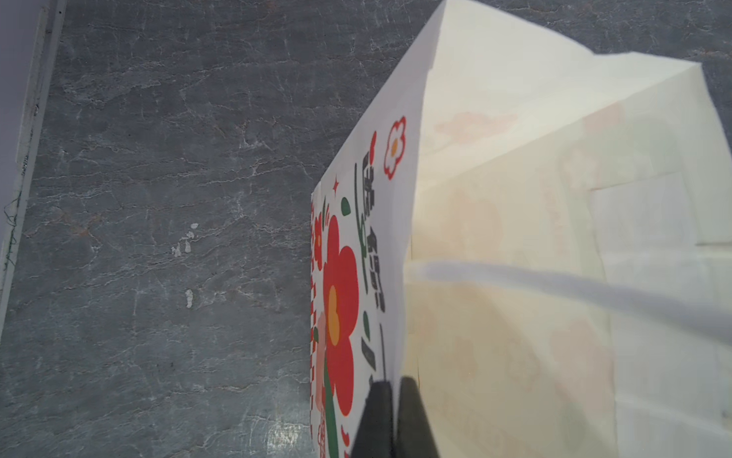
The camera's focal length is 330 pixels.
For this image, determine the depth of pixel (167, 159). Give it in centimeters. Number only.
36.7
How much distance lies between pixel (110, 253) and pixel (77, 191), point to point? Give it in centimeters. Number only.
7.1
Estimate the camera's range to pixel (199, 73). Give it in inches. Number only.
14.9
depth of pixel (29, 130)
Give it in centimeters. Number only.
36.5
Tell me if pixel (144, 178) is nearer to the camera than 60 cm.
Yep
